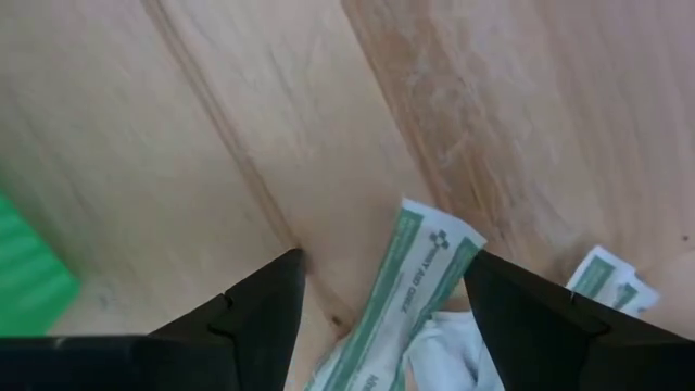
Q: From which side should air be blown at the green basket at pixel 39,287 to move it toward the photo's middle, left or right? Format: JSON
A: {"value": "left"}
Q: Suppose the green basket at pixel 39,287 gets nudged to the left in the picture; would it end up more centred? Format: JSON
A: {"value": "no"}
